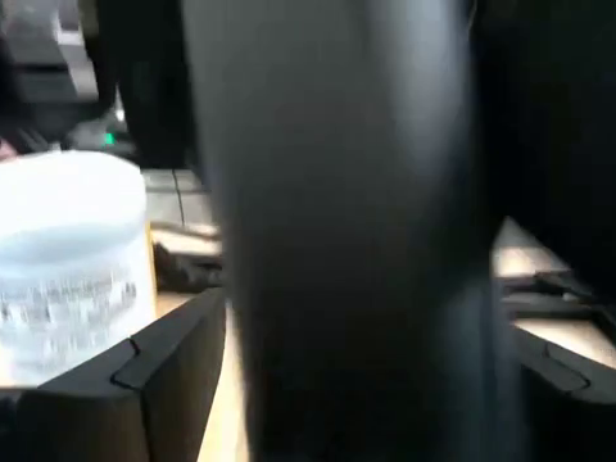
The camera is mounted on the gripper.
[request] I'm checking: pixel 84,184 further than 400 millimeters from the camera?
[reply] no
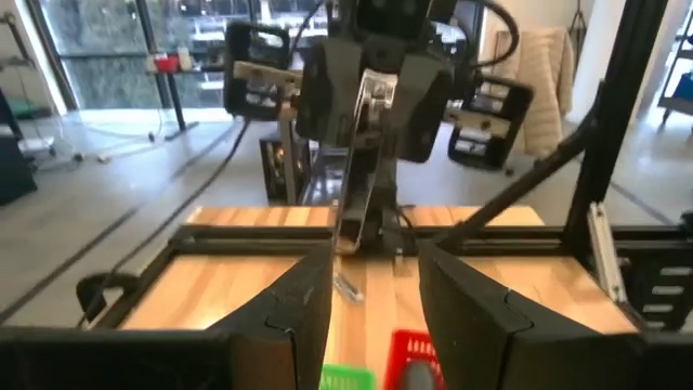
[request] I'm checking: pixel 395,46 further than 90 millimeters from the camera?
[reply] yes
